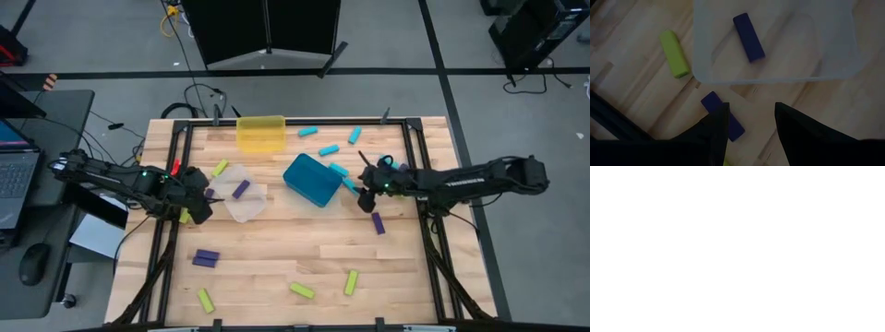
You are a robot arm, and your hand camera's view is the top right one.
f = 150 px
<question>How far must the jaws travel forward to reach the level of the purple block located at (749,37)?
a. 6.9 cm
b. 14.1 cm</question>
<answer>b. 14.1 cm</answer>
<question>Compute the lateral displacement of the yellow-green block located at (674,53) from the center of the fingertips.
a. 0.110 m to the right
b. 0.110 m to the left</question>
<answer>b. 0.110 m to the left</answer>
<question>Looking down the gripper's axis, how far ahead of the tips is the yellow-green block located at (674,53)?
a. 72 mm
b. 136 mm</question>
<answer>b. 136 mm</answer>
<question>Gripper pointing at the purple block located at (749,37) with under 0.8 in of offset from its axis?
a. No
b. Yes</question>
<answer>a. No</answer>
